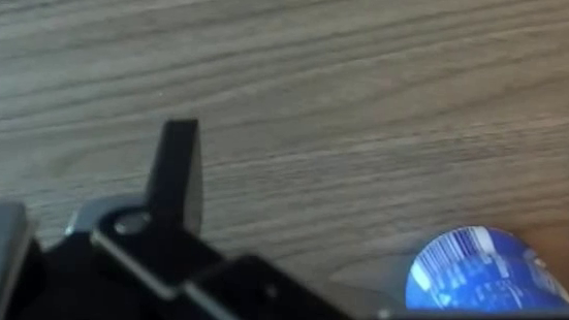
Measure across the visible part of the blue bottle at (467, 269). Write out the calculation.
True size ≈ 5.1 cm
Opposite edges: (409, 269), (547, 269)
Size in pixels = 547 − 409 = 138 px
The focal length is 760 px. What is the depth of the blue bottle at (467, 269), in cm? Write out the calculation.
Distance = focal length × true size / size in pixels = 760 × 5.1 / 138 = 28.1 cm
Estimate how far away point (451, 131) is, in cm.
29.3
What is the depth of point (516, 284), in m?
0.25
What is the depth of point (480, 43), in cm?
28.5
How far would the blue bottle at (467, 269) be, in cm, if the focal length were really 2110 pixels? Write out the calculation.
Distance = focal length × true size / size in pixels = 2110 × 5.1 / 138 = 78.0 cm
